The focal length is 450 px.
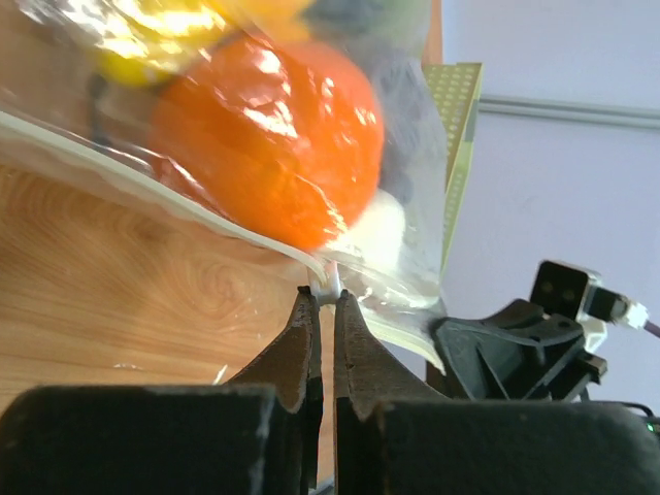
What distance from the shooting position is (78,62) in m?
0.13

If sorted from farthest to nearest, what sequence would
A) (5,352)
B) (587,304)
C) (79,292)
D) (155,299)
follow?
(587,304), (155,299), (79,292), (5,352)

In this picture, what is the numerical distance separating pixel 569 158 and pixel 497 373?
2.392 feet

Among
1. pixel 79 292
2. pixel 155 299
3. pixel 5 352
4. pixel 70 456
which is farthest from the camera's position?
pixel 155 299

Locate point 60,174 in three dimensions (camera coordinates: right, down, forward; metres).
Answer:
(-0.084, -0.023, 0.139)

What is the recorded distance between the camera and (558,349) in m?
0.29

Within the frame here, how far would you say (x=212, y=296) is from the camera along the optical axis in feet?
0.78

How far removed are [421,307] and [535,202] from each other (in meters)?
0.72

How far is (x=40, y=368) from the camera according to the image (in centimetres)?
14.6

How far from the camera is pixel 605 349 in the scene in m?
0.75

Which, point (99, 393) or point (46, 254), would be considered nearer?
point (99, 393)

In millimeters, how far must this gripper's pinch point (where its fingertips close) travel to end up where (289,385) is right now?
74

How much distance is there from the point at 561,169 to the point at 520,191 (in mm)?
89

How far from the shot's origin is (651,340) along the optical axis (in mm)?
735

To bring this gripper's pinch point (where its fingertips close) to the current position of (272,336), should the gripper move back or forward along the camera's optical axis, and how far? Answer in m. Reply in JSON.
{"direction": "forward", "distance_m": 0.172}

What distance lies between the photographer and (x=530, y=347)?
0.919 feet

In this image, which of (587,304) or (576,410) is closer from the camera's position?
(576,410)

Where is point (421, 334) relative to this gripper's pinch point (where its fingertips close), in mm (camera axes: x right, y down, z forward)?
(50, 28, 92)

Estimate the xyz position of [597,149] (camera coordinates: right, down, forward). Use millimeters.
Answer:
(516, -190, 851)

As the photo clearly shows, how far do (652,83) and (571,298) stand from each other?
65.4cm

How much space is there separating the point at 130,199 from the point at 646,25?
0.80 m

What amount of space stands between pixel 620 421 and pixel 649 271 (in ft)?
2.99

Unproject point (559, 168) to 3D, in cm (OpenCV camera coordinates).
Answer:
(44.5, -15.3, 85.9)

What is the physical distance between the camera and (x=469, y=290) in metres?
0.83

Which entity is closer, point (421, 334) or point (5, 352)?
point (5, 352)

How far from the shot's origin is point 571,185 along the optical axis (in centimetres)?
84.3

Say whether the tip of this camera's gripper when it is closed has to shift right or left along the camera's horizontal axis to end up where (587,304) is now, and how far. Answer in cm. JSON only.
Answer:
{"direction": "right", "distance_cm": 19.3}
